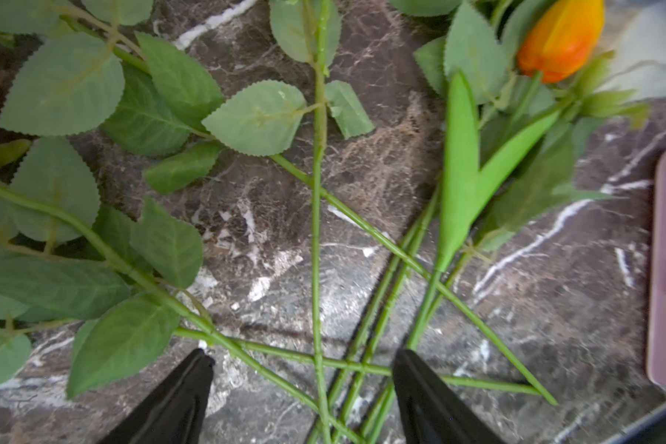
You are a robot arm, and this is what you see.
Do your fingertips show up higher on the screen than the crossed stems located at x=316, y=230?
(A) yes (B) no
(B)
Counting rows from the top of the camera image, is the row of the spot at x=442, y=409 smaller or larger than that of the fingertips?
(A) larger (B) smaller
(A)
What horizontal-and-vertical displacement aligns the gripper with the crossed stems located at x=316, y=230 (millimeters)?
Right 8 mm, then up 16 mm.
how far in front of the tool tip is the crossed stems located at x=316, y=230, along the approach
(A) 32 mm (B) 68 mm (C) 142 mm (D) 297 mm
(B)
